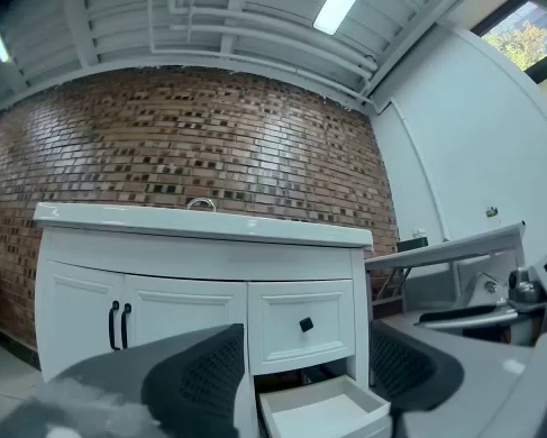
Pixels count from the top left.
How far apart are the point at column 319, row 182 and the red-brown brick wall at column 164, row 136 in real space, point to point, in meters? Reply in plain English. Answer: The actual distance between the point at column 319, row 182 and the red-brown brick wall at column 164, row 136 is close to 1.048 meters.
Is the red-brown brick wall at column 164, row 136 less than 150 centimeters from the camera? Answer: Yes.
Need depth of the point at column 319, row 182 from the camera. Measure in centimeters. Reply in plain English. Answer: The z-distance from the camera to the point at column 319, row 182 is 108.4 centimeters.
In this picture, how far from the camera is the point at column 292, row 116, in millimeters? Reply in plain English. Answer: Along the camera's viewing axis, the point at column 292, row 116 is 1253 millimeters out.
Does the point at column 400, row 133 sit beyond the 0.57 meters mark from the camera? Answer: Yes.
